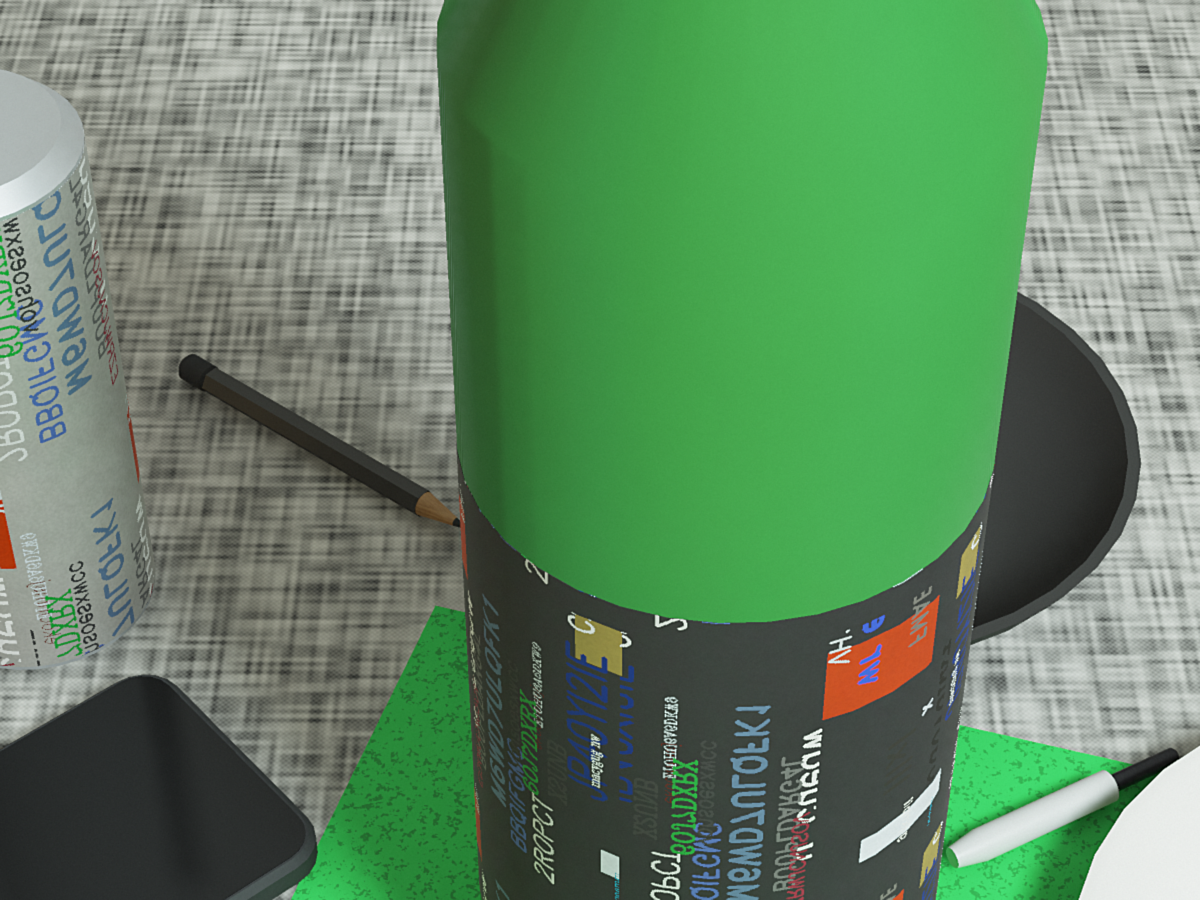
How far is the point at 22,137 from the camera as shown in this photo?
1.758 feet

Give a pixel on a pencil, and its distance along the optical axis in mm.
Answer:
[314,439], 659 mm

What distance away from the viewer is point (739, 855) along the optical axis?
44.8 centimetres

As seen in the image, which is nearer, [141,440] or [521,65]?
[521,65]

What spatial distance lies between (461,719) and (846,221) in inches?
10.46

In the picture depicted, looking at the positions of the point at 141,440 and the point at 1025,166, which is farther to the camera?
the point at 141,440

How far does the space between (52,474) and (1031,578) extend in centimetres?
22.0

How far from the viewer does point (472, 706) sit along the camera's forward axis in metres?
0.47

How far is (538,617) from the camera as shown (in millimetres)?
425

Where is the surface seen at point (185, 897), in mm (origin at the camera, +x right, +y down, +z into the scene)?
(-85, 92, 554)

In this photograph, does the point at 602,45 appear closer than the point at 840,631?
Yes

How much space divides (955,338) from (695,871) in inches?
4.45

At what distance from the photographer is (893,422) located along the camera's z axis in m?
0.39

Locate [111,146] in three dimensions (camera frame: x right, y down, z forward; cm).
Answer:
(-13.7, -8.5, 75.7)

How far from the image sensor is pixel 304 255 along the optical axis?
721 mm

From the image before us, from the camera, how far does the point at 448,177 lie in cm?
39.2

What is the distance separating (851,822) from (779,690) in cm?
4.1

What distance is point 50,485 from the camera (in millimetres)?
572
